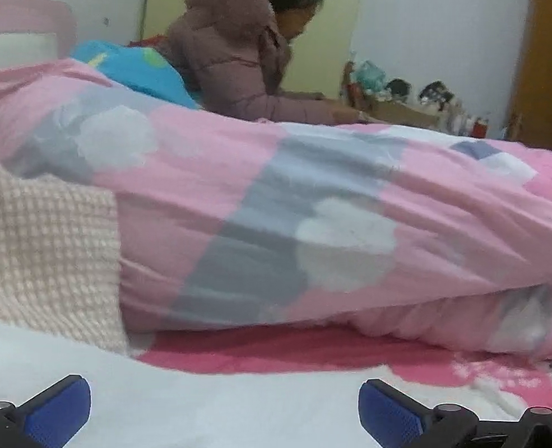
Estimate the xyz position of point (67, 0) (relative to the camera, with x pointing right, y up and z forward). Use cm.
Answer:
(-68.7, 81.6, 118.3)

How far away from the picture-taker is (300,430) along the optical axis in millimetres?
452

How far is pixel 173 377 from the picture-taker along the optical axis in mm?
448

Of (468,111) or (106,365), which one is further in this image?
(468,111)

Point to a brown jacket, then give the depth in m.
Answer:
(240, 49), 0.829 m

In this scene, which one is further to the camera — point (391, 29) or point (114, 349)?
point (391, 29)

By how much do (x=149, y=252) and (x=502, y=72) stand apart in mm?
2445

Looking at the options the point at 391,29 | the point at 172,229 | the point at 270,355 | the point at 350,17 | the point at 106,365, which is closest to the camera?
the point at 106,365

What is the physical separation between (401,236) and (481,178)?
0.147 metres

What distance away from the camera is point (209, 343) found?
573 millimetres

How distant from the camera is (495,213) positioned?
507 mm

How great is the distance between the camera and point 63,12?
3.851 ft

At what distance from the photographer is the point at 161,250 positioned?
19.40 inches

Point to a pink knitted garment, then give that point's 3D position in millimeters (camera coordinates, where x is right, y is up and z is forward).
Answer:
(10, 251), at (-256, -19, 347)

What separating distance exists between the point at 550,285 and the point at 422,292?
12.52 inches

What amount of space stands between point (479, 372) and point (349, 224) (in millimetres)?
372

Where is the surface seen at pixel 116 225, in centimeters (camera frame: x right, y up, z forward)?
(-19.0, 0.1, 47.7)

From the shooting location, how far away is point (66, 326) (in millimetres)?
359

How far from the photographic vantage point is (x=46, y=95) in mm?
557
